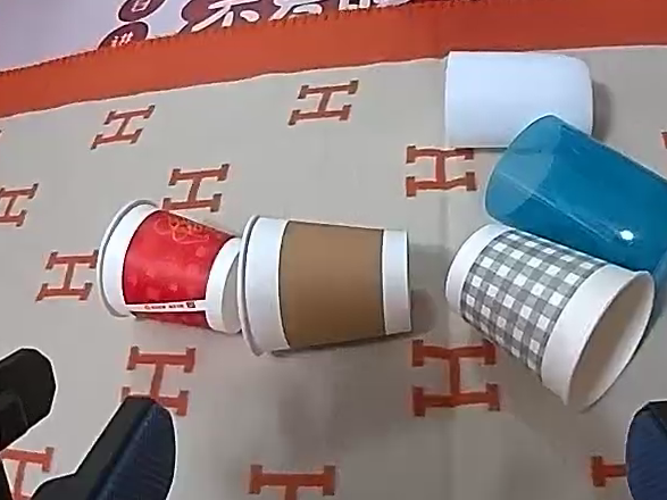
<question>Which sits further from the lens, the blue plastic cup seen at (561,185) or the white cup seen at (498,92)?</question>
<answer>The white cup.</answer>
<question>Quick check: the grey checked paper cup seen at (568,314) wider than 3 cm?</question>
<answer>Yes.</answer>
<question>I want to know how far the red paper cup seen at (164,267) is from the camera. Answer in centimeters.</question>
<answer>37.5 cm.</answer>
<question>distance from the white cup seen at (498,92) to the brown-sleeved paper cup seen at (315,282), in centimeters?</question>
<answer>17.3 cm.</answer>
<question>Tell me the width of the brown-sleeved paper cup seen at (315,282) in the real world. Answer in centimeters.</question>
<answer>8.5 cm.</answer>
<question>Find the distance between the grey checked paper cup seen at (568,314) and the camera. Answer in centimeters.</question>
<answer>30.7 cm.</answer>
